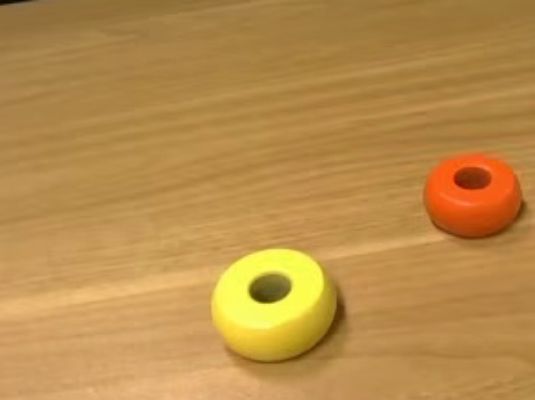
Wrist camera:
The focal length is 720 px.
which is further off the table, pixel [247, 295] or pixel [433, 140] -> pixel [247, 295]
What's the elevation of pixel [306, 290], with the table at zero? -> about 2.0 cm
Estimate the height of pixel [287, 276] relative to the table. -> about 1.9 cm
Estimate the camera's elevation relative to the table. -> about 21.4 cm
